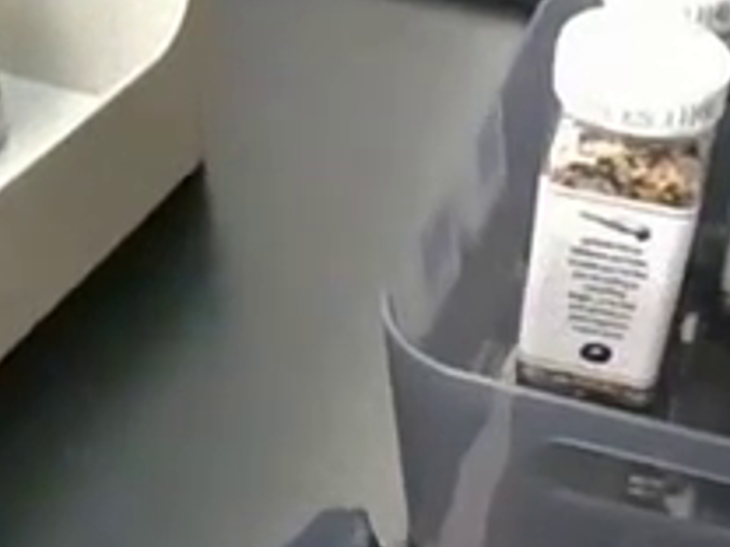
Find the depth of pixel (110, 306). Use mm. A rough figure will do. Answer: 377mm
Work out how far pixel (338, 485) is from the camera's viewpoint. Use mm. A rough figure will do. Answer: 322mm
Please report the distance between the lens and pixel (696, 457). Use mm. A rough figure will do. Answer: 225mm
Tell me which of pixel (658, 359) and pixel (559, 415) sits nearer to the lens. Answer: pixel (559, 415)
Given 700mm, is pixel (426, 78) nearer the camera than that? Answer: yes
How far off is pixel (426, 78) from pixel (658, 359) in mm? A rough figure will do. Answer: 217mm
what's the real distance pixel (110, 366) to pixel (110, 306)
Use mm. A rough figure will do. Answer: 26mm
